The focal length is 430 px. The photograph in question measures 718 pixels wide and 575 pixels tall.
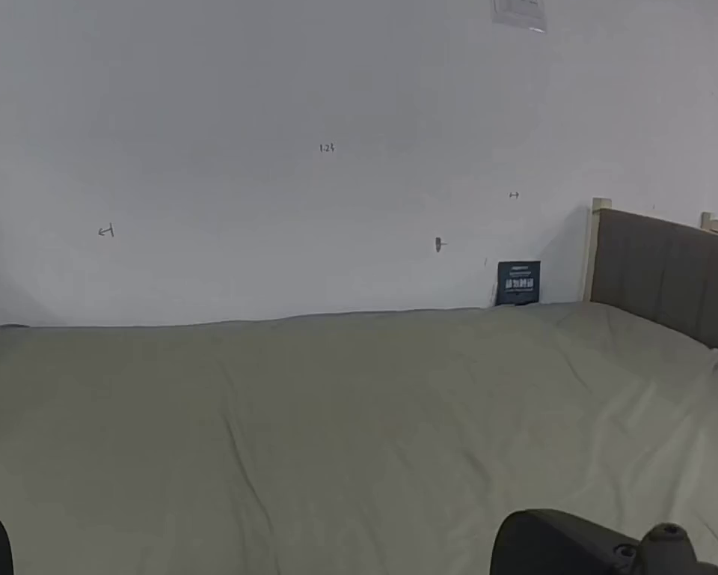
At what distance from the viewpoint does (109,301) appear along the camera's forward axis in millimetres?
1096

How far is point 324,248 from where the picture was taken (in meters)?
1.217

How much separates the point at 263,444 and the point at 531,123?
1254mm

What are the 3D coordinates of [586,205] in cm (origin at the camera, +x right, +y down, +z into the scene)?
(83.0, -29.1, 140.6)

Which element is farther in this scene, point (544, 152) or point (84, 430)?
point (544, 152)

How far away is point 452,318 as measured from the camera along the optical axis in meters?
1.171

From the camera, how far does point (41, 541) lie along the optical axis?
33.4cm

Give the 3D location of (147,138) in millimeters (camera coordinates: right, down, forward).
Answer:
(-559, -421, 1020)

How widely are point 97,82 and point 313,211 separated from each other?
28.59 inches

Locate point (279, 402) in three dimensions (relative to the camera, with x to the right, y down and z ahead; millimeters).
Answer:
(-133, 199, 707)

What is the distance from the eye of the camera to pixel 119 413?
61.9 centimetres

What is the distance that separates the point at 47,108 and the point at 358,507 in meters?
1.259

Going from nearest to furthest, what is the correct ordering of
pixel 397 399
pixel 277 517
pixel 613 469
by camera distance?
pixel 277 517, pixel 613 469, pixel 397 399

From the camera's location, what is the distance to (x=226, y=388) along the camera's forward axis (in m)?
0.746

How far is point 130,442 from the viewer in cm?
54.7

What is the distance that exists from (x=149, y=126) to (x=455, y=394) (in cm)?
101.0

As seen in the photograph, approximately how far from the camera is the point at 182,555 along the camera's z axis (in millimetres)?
371

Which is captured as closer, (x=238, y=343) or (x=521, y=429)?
(x=521, y=429)

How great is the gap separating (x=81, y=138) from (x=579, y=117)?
1.594m

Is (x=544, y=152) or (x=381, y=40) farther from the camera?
(x=544, y=152)

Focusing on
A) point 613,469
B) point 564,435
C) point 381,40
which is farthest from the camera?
point 381,40

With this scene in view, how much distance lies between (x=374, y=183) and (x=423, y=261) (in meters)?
0.281

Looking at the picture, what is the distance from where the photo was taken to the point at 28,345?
2.773 ft
